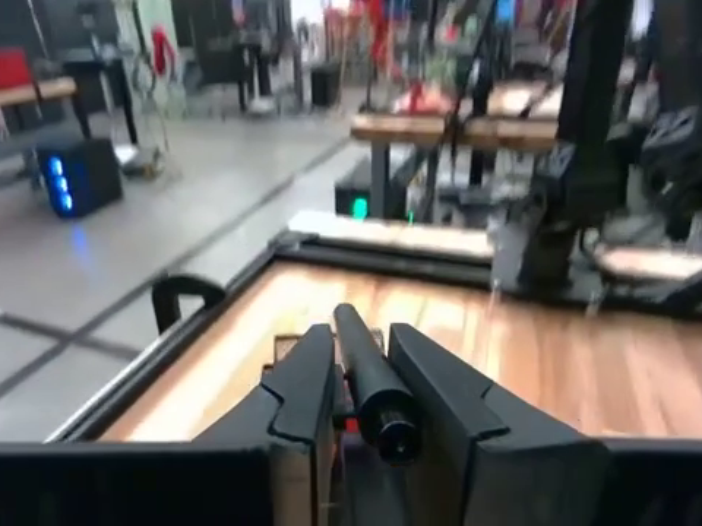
(1) Estimate the camera's range to the spot at (579, 97). Report lengths in metres.
Solution: 0.5 metres
(2) Estimate the camera's range to the spot at (614, 339). Report lengths in metres.
Solution: 0.5 metres
(3) Estimate the camera's range to the spot at (312, 133). Report lengths in metres.
Solution: 4.9 metres
(4) Estimate the camera's range to the spot at (145, 342). Report lengths in metres.
Solution: 1.9 metres
(5) Estimate the camera's range to the spot at (353, 133). Report lengths in metres.
Solution: 1.6 metres
(6) Estimate the camera's range to the spot at (78, 108). Report lengths in metres.
Solution: 3.3 metres
